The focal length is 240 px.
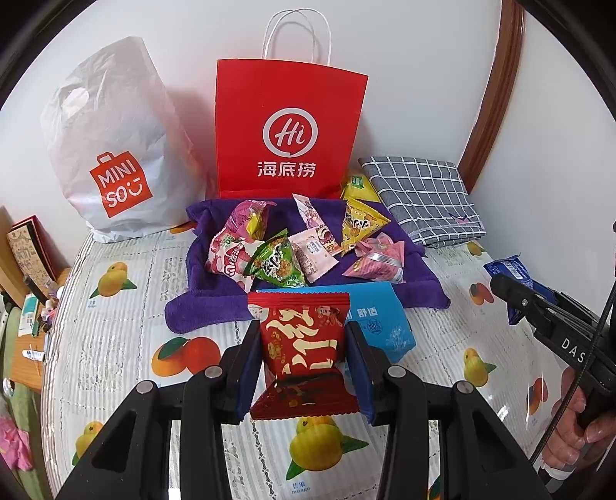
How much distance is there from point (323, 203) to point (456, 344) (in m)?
0.327

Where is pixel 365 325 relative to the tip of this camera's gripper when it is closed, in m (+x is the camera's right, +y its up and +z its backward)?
(0.061, -0.022, -0.091)

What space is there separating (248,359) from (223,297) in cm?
17.6

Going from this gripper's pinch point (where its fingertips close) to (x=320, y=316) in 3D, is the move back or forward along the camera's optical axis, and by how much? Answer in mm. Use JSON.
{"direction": "back", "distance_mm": 18}

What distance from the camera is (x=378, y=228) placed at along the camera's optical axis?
0.347 m

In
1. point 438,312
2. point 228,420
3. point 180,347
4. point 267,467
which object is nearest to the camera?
point 228,420

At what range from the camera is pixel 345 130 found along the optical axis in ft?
1.109

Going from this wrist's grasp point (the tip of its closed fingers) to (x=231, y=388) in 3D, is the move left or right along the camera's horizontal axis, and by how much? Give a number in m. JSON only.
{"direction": "left", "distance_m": 0.024}

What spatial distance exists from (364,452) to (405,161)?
0.572m

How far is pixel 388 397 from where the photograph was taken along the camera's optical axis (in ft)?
0.218

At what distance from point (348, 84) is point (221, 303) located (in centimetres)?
35.6

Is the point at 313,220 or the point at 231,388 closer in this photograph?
the point at 231,388

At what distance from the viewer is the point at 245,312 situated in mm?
261

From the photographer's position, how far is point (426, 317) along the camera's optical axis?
1.021ft

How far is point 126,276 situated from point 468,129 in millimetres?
880

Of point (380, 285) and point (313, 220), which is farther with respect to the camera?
point (313, 220)

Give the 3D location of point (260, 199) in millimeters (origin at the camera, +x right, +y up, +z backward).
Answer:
(-74, 117, -392)

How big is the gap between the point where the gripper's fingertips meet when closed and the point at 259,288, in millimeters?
177

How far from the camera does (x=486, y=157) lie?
503mm

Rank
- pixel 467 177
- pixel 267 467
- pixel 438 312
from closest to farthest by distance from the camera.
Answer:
pixel 267 467 → pixel 438 312 → pixel 467 177

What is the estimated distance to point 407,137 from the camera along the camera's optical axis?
479mm

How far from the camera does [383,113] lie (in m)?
0.425

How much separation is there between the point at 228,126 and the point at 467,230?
54.6 centimetres

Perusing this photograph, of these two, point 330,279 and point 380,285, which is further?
point 330,279

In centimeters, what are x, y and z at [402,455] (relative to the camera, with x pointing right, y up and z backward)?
(2.4, -4.6, -4.0)

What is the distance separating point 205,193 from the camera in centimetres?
37.9

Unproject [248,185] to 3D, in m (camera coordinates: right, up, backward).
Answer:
(-0.093, 0.137, -0.377)
